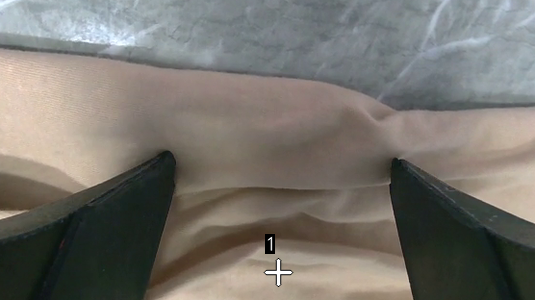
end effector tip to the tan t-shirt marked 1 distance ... 67mm
